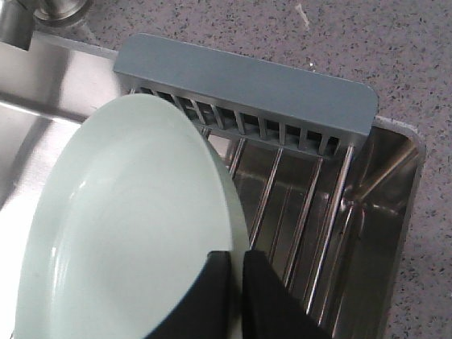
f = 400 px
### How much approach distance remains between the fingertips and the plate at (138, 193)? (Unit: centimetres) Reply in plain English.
Something like 6.8 cm.

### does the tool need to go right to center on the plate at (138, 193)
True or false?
False

